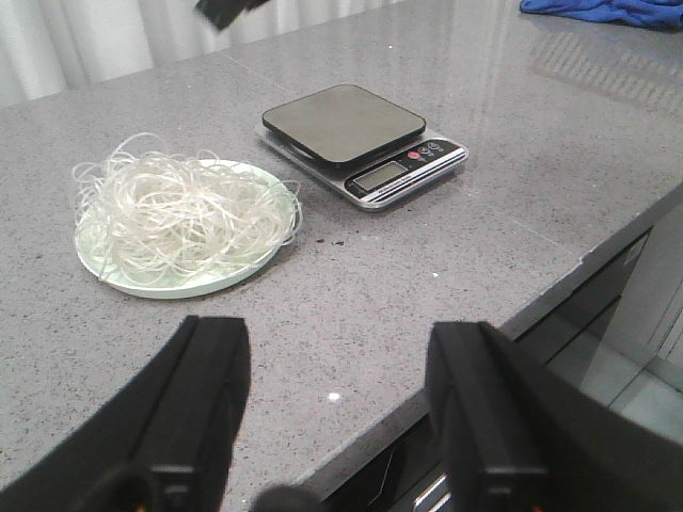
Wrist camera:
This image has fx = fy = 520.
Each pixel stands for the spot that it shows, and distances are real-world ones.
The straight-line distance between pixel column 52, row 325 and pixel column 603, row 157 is 54.5 cm.
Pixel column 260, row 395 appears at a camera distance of 34.2 cm.
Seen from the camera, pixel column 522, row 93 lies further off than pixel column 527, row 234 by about 23.1 cm.
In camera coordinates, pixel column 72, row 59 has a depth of 74.2 cm.
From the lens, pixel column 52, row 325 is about 39.3 cm away.
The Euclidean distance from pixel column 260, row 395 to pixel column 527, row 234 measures 27.1 cm.
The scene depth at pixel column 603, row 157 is 56.5 cm.
